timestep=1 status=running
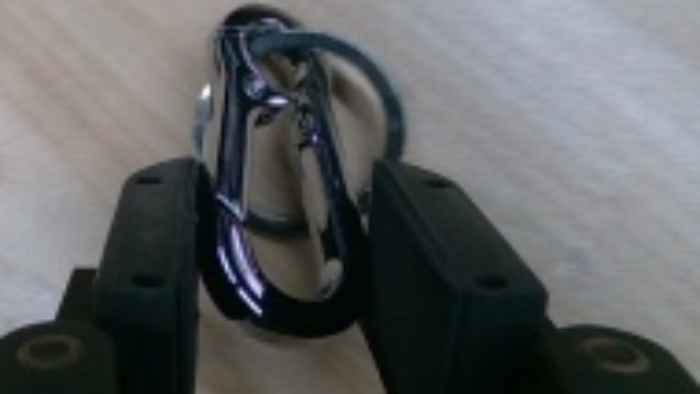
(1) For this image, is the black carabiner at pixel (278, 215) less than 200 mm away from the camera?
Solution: Yes.
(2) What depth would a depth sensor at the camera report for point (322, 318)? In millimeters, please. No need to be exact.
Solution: 95 mm.
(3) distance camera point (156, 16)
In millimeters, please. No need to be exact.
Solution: 116 mm.
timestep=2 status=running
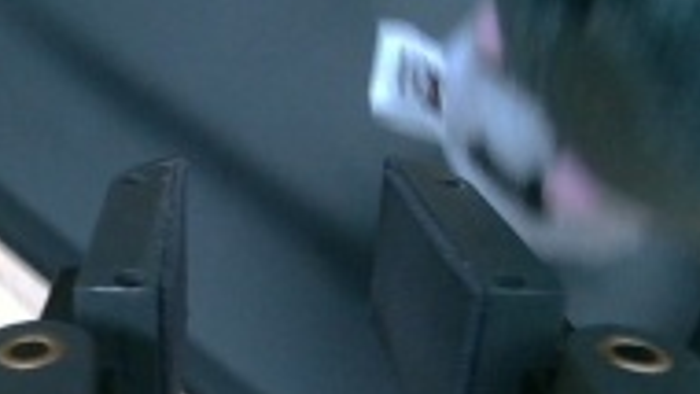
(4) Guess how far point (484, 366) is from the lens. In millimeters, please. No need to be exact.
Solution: 79 mm.
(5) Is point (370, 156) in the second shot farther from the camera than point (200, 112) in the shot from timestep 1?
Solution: Yes.
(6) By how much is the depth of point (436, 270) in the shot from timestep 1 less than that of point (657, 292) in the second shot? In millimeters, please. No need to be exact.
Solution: 132 mm.
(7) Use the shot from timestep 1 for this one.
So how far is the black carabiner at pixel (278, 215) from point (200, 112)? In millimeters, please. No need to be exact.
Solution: 20 mm.
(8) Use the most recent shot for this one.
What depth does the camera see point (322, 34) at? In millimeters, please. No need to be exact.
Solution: 228 mm.
